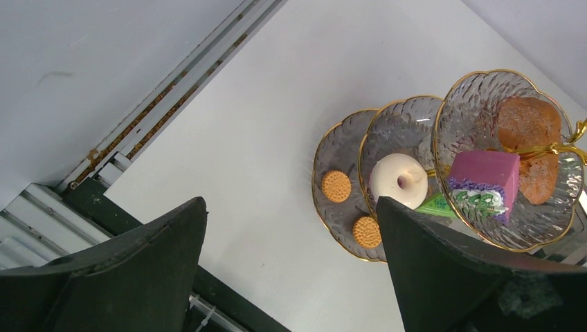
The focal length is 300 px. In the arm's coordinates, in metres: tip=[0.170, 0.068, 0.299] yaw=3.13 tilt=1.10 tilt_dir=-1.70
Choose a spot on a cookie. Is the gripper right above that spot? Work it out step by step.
Cookie: at (335, 180)
Where the gripper would land: (248, 219)
Gap right in the picture ~ 0.129 m
Gap up in the picture ~ 0.061 m
Picture right, in the arm's axes = (cos(yaw), sin(yaw)) = (cos(3.13), sin(3.13)) = (-1.000, 0.012)
Picture up, in the arm's axes = (-sin(yaw), cos(yaw)) = (-0.012, -1.000)
Move = gap right * picture right + gap up * picture up = 0.129 * (-1.000, 0.012) + 0.061 * (-0.012, -1.000) = (-0.130, -0.059) m
Goal = tip + move = (0.170, 0.068) + (-0.130, -0.059) = (0.040, 0.009) m
Length of the move = sqrt((-0.130)**2 + (-0.059)**2) = 0.143 m
Lined up (within 0.02 m)? 0.143 >= 0.02, so no
